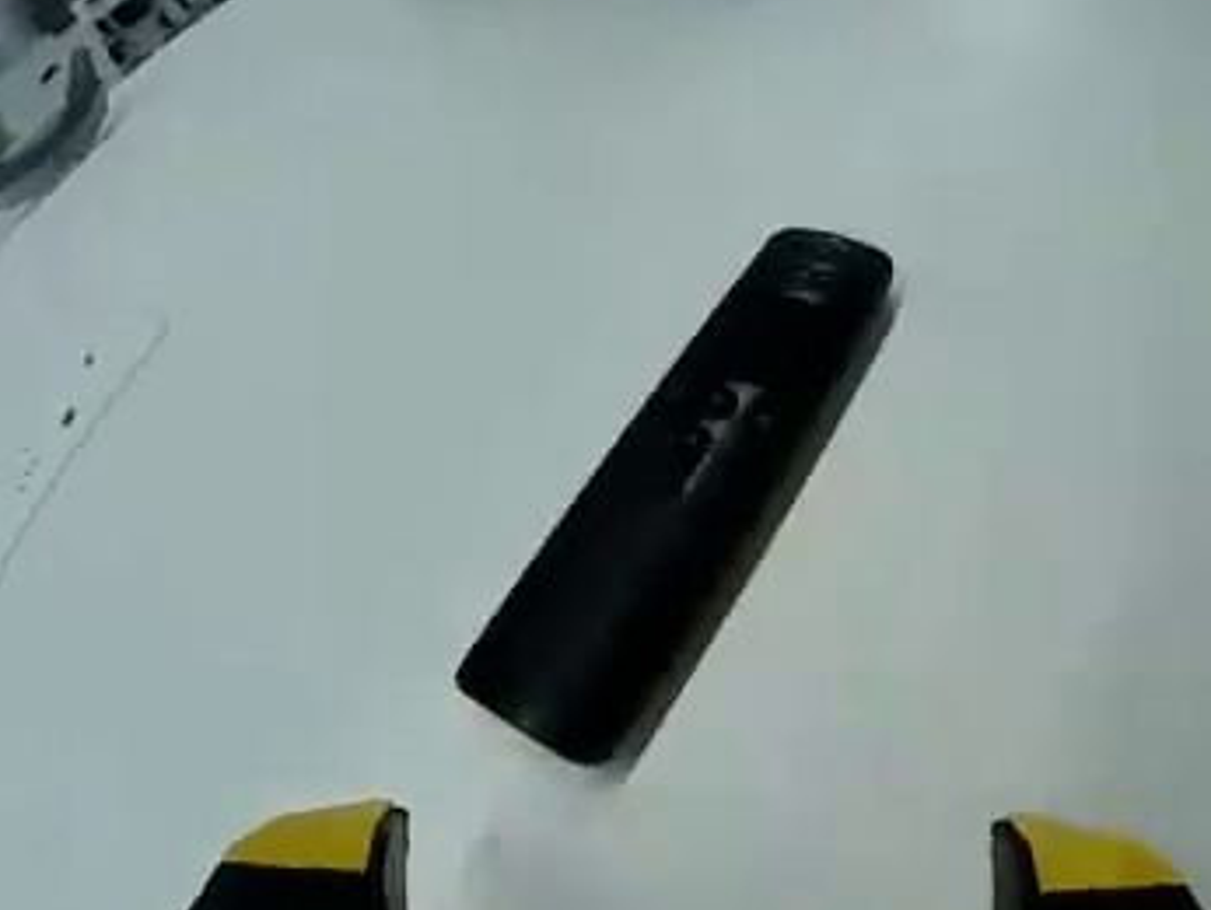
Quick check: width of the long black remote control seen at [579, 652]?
I'd put it at 3.8 cm.
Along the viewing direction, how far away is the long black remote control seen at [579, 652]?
About 14.4 cm.
